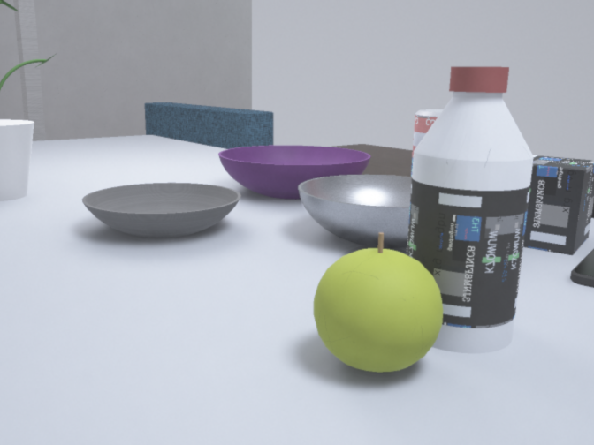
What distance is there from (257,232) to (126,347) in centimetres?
25.5

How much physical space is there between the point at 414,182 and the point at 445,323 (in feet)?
0.262

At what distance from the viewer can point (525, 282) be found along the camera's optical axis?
0.442 m

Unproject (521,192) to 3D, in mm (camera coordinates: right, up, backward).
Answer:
(118, 16, -311)

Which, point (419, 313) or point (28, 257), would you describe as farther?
point (28, 257)

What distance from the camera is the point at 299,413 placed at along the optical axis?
0.866 feet

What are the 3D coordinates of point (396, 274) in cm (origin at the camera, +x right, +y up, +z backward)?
(4.7, -2.5, -28.1)

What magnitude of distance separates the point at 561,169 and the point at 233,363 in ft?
1.124

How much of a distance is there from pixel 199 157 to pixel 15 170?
0.418m

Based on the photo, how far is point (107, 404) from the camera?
10.52 inches

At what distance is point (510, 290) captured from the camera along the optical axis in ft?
1.064

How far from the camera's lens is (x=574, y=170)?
19.55 inches

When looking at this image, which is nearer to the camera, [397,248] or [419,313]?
[419,313]

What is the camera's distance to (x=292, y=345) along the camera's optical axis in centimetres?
33.0

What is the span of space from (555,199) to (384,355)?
0.305 metres

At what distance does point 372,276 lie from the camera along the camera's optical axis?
280 millimetres

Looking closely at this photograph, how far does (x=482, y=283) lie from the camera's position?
316 mm

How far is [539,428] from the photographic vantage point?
10.12 inches

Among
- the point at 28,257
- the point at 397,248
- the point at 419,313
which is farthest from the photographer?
the point at 397,248

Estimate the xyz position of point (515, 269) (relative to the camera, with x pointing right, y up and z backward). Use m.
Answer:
(0.119, -0.026, -0.324)

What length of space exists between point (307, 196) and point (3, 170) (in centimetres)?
38.0

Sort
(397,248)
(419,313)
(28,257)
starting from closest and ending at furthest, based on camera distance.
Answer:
(419,313) → (28,257) → (397,248)
